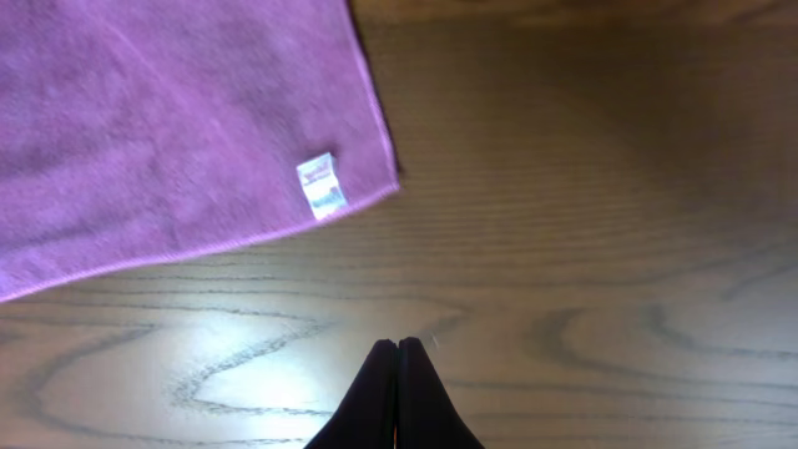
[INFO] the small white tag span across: 2.1 cm
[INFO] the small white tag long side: 3.4 cm
